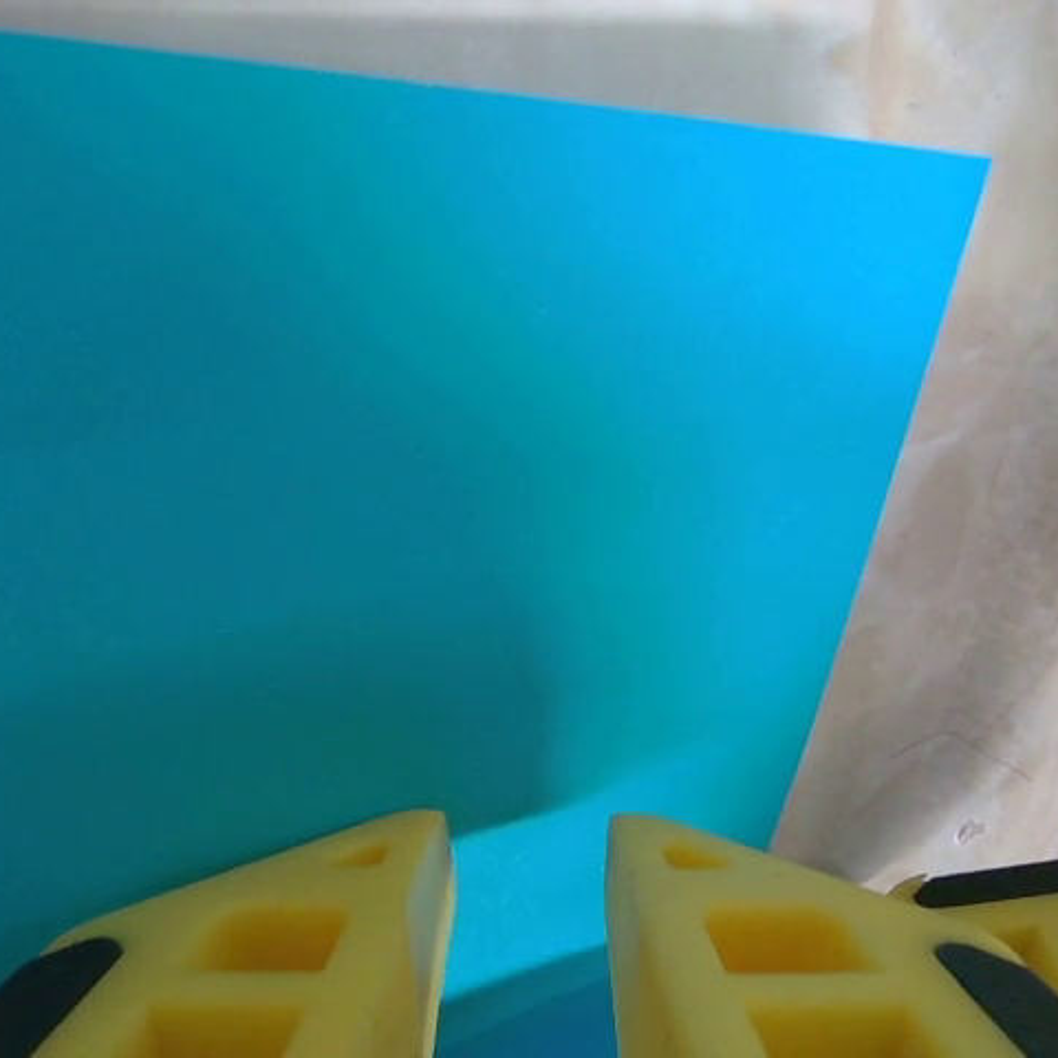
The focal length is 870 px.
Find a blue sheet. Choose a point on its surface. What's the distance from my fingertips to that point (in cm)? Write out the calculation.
Where the fingertips would meet: at (526, 853), depth ≈ 9.4 cm
Blue sheet: at (349, 450), depth ≈ 7.3 cm
Ahead = object depth − fingertip depth = 7.3 − 9.4 = -2.1 cm
Right of the fingertips ≈ -1.5 cm
Down from the fingertips ≈ -4.1 cm
Straight-line distance = √(ahead² + right² + down²) = √((-2.1)² + (-1.5)² + (-4.1)²) = 4.8 cm
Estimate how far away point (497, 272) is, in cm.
7.6
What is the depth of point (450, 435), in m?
0.079
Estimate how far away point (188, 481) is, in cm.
6.6
